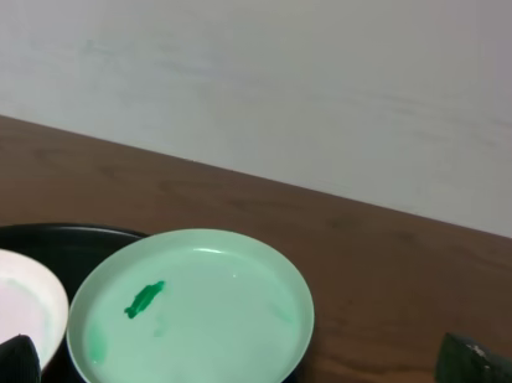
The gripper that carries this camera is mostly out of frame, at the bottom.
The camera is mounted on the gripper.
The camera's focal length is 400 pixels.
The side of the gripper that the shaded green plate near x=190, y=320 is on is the left.
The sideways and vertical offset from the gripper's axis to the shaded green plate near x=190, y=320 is 33 mm left and 138 mm down.
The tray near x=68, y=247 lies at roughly 391 mm from the camera.
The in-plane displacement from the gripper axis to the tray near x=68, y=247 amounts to 158 mm left and 114 mm down.
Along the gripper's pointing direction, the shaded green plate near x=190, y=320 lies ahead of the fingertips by 192 mm.
